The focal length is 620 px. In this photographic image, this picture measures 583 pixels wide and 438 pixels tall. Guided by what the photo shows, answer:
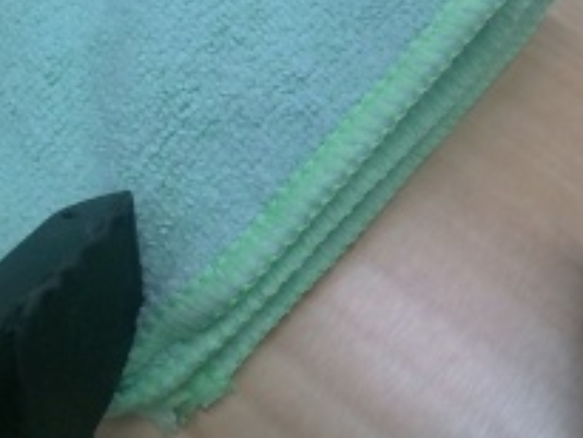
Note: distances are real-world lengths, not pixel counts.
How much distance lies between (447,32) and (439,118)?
0.72 inches

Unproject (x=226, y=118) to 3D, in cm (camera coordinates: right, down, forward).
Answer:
(-1.0, -1.5, 9.4)

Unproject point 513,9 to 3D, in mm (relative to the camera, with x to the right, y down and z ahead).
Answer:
(36, -34, 97)

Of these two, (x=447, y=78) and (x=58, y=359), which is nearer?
(x=58, y=359)

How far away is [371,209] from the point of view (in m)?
0.106

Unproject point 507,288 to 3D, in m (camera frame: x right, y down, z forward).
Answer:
(0.037, 0.012, 0.104)

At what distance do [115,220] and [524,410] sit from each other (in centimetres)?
6.8

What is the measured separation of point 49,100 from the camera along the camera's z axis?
4.04 inches

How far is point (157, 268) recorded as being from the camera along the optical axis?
3.59 inches

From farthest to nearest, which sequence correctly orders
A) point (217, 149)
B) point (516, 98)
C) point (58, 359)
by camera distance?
point (516, 98)
point (217, 149)
point (58, 359)

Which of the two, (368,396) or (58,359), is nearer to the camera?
(58,359)

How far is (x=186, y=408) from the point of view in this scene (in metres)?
0.100

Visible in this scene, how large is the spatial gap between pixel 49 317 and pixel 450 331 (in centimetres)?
6.3

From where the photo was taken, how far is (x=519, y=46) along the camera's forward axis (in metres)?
0.121

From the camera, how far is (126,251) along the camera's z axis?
3.37 inches

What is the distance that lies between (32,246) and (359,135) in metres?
0.046

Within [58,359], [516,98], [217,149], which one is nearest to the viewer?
[58,359]

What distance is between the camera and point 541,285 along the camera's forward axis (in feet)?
0.340

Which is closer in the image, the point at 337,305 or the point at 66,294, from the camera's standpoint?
the point at 66,294

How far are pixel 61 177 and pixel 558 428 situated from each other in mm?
86

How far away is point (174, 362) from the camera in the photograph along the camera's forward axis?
9.8 cm

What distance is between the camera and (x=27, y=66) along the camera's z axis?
0.106 meters

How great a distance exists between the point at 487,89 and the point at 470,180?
2.2 centimetres
